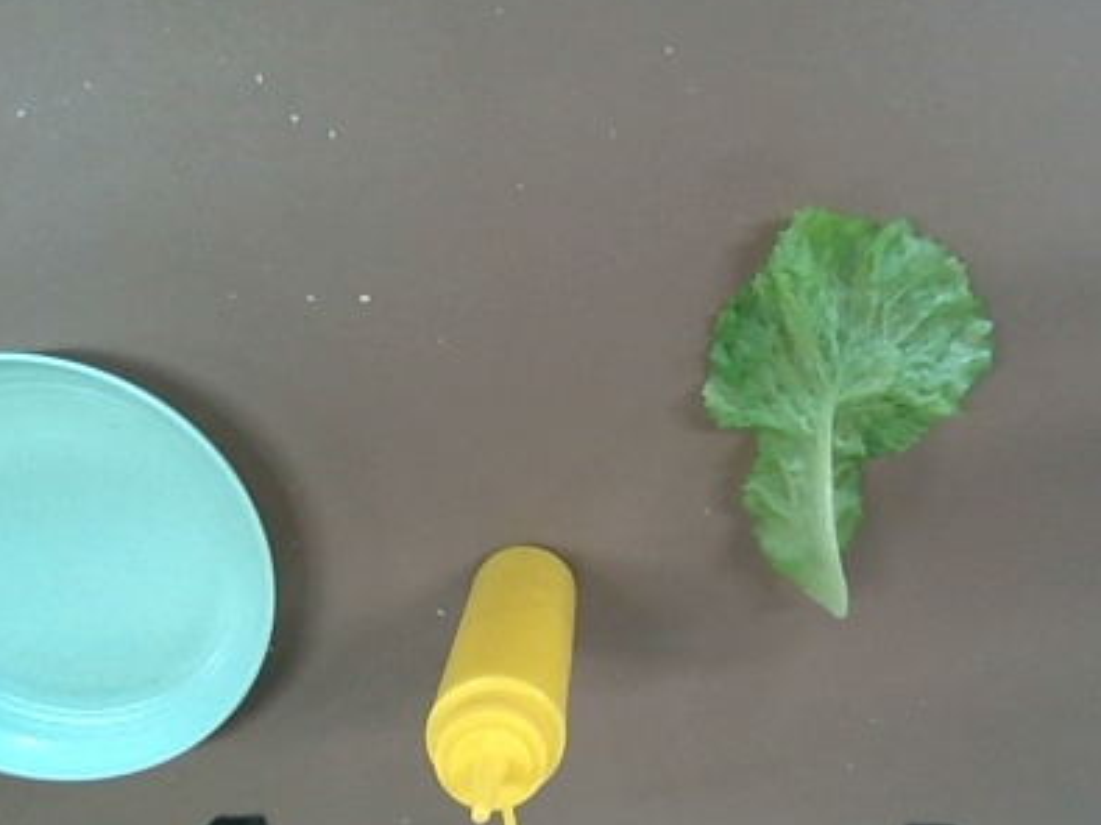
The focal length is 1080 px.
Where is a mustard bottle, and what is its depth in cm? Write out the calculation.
Position in the image: (497, 728)
Opposite edges: (427, 737), (563, 744)
Apparent size = sqrt((563 - 427)^2 + (744 - 737)^2) = 136 px
Real size: about 4.5 cm
Depth = focal length * real size / apparent size = 1080 * 4.5 / 136 = 35.7 cm
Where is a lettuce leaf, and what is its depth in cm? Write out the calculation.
Position in the image: (848, 347)
Opposite edges: (753, 516), (917, 234)
Apparent size = sqrt((917 - 753)^2 + (516 - 234)^2) = 326 px
Real size: about 14.0 cm
Depth = focal length * real size / apparent size = 1080 * 14.0 / 326 = 46.4 cm
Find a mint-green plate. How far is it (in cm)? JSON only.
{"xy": [37, 583], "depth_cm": 48.2}
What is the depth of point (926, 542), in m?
0.504
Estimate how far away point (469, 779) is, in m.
0.352
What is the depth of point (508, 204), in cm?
45.0
